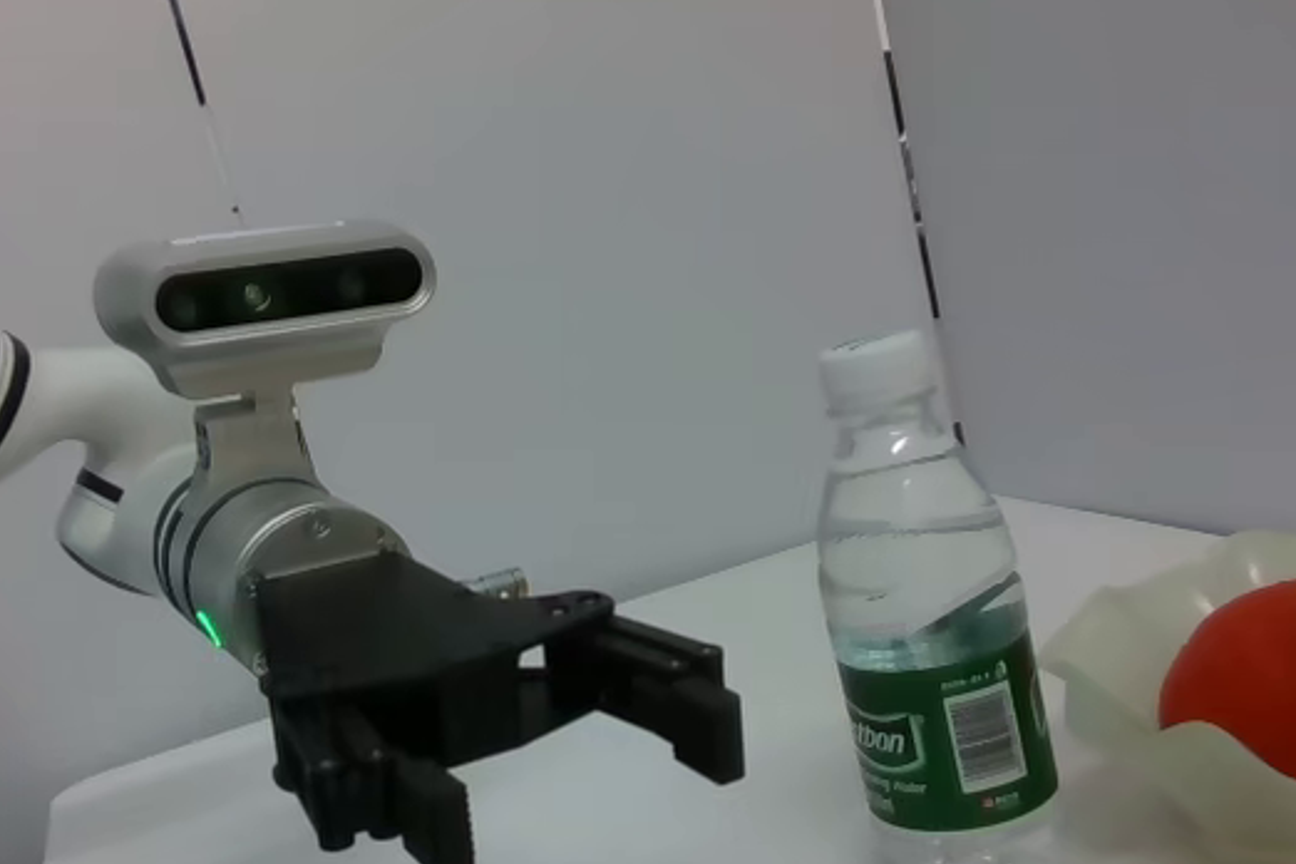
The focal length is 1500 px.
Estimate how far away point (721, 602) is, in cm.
88.0
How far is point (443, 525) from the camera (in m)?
0.915
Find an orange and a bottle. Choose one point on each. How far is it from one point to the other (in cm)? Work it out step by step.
Orange: pixel (1240, 679), depth ≈ 46.6 cm
Bottle: pixel (937, 696), depth ≈ 45.2 cm
Difference across the image ≈ 9.6 cm
Depth difference = 46.6 − 45.2 = 1.4 cm
Distance = √(difference across the image² + depth difference²) = √(9.6² + 1.4²) = 9.7 cm
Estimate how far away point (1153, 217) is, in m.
0.749
